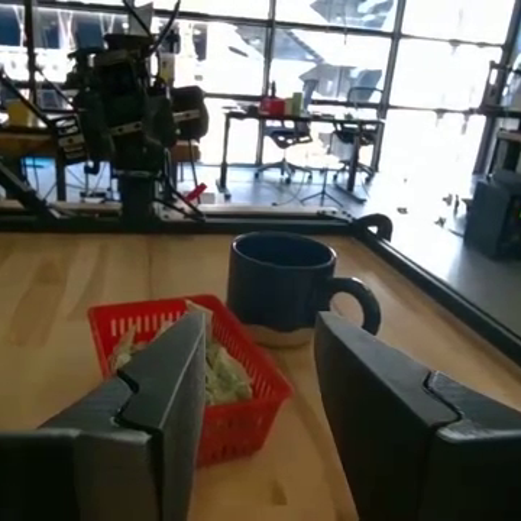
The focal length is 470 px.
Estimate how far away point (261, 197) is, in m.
3.732
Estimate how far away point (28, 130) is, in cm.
164.2
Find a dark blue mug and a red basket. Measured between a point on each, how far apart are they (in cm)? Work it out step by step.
Dark blue mug: pixel (284, 284), depth ≈ 42.7 cm
Red basket: pixel (236, 421), depth ≈ 29.7 cm
Difference in the image plane ≈ 9.2 cm
Depth difference = 42.7 − 29.7 = 13.0 cm
Straight-line distance = √(difference in the image plane² + depth difference²) = √(9.2² + 13.0²) = 15.9 cm
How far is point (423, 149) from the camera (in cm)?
461.4
